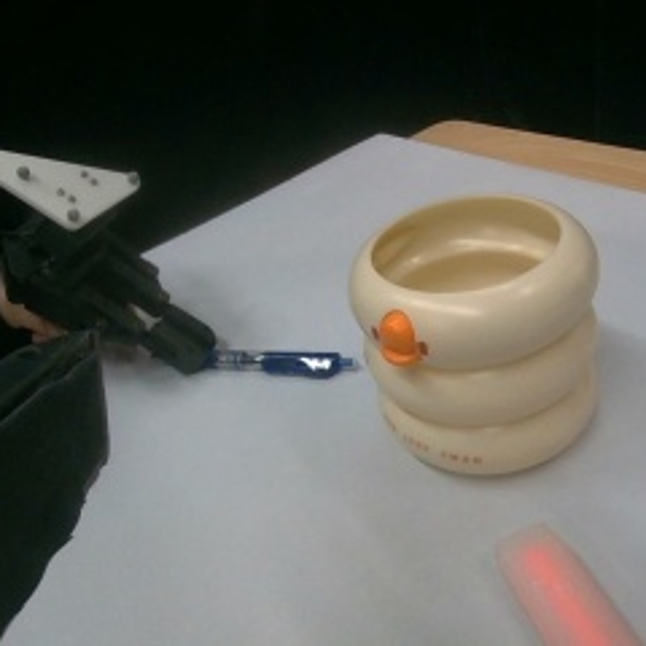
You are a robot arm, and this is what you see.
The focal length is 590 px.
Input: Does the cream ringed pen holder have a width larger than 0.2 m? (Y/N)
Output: N
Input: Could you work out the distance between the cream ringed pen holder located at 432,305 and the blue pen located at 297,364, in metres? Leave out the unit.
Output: 0.155
